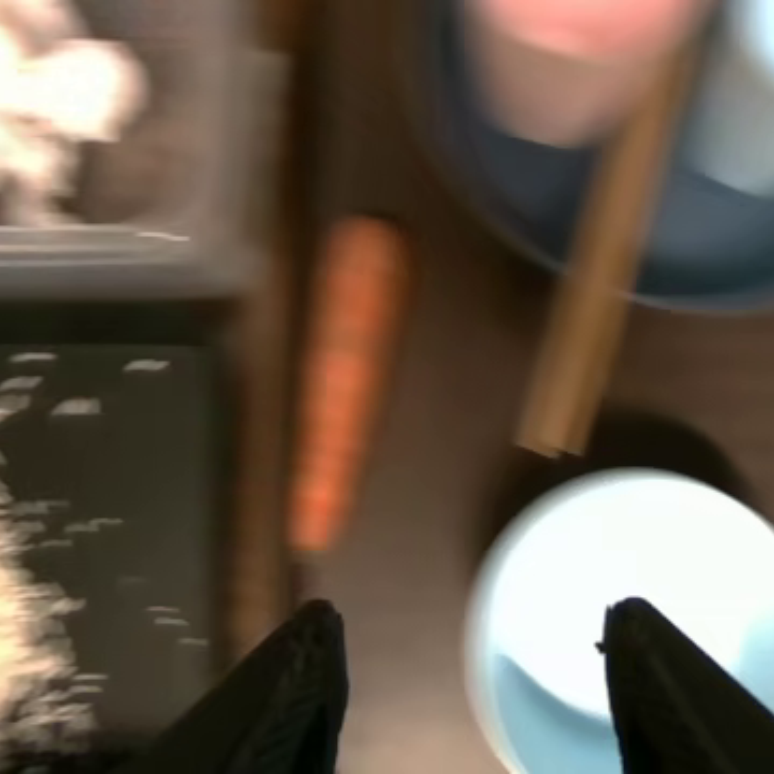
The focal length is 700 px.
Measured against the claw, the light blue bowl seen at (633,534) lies right.
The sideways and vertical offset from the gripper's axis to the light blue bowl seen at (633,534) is 0.06 meters to the right and 0.10 meters down.
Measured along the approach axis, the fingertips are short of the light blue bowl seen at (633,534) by 0.15 meters.
